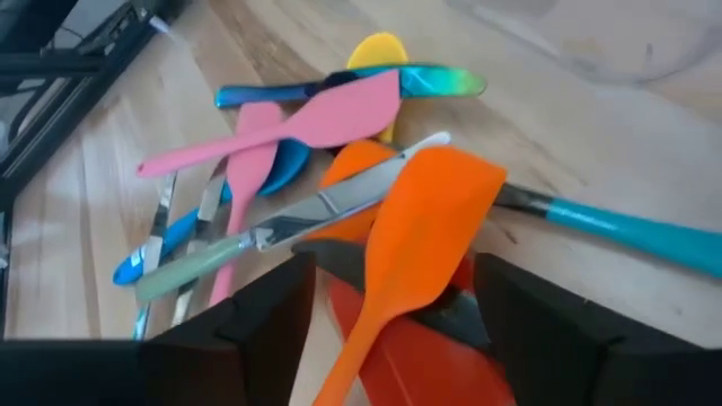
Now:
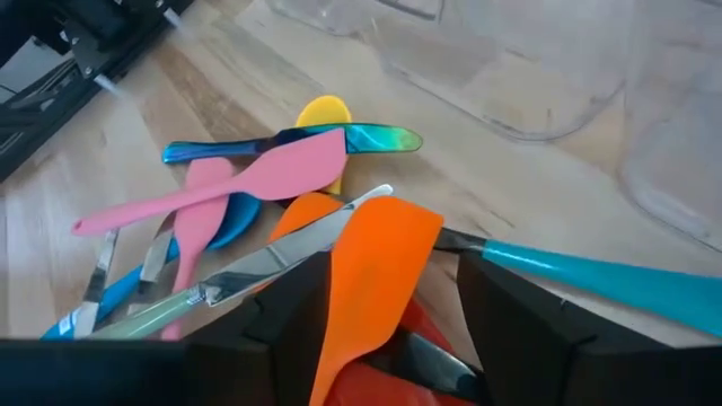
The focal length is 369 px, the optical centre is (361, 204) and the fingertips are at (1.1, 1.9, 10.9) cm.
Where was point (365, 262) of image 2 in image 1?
[416, 217]
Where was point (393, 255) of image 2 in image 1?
[447, 211]
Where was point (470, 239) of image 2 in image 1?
[534, 196]
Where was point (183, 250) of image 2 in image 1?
[235, 195]
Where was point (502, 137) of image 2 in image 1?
[582, 79]
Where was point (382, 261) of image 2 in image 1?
[435, 216]
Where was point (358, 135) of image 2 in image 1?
[411, 78]
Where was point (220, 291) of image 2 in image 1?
[274, 233]
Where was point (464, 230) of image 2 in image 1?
[528, 186]
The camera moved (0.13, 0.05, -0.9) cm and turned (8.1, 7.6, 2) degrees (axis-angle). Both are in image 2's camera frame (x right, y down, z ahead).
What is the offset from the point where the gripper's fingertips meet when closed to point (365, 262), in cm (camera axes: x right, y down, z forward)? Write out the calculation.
In image 1: (416, 217)
Lens distortion: small
Corrected for the turn = (416, 217) rotated by (-8.1, -7.6, -2) degrees = (368, 268)
Disparity in y = 268 - 262 = 6 px, too small to triangulate
Depth ≈ 14.9 cm
Right of the camera = (x - centre x) · depth / focal length = (365 - 361) · 14.9 / 369 = 0.2 cm
Down from the camera = (y - centre y) · depth / focal length = (262 - 204) · 14.9 / 369 = 2.3 cm
From the fingertips = (right, down, depth) - fingertips = (0.2, 2.3, 14.9) - (1.1, 1.9, 10.9) = (-0.9, 0.4, 4.0) cm
Between the fingers? no
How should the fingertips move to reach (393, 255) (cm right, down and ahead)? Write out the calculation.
In image 1: (447, 211)
Lens distortion: small
Corrected for the turn = (447, 211) rotated by (-8.1, -7.6, -2) degrees = (398, 261)
Disparity in y = 261 - 255 = 6 px, too small to triangulate
Depth ≈ 14.4 cm
Right of the camera = (x - centre x) · depth / focal length = (393 - 361) · 14.4 / 369 = 1.2 cm
Down from the camera = (y - centre y) · depth / focal length = (255 - 204) · 14.4 / 369 = 2.0 cm
From the fingertips = (right, down, depth) - fingertips = (1.2, 2.0, 14.4) - (1.1, 1.9, 10.9) = (0.1, 0.1, 3.5) cm
Between the fingers? no
